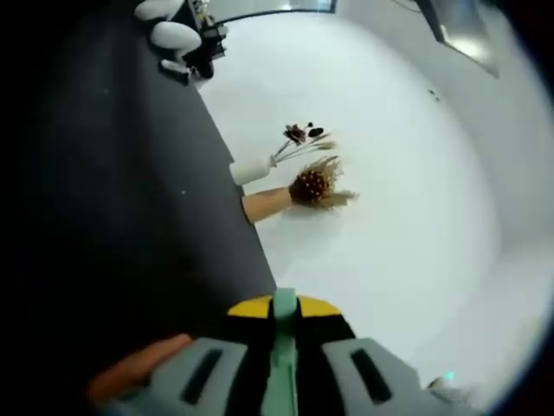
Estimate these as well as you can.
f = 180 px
Estimate how far from the lens the spot at pixel (177, 204) is. In mm, please. Answer in a sentence.
Answer:
The estimated depth of the spot at pixel (177, 204) from the camera is 137mm.
Check whether the distance from the camera to the spot at pixel (177, 178) is below 300mm.
Answer:
Yes.
quick q: the spot at pixel (241, 152) farther from cam than the spot at pixel (180, 267)?
Answer:
Yes.
How far into the scene is the spot at pixel (402, 258), counting from the camera? In mm, please. Answer in a sentence.
Answer:
Relative to the camera, the spot at pixel (402, 258) sits at a depth of 610mm.
The spot at pixel (177, 204) is how far from the spot at pixel (241, 152)? In mm, please. Answer in a sentence.
Answer:
The direct distance between the spot at pixel (241, 152) and the spot at pixel (177, 204) works out to 615mm.
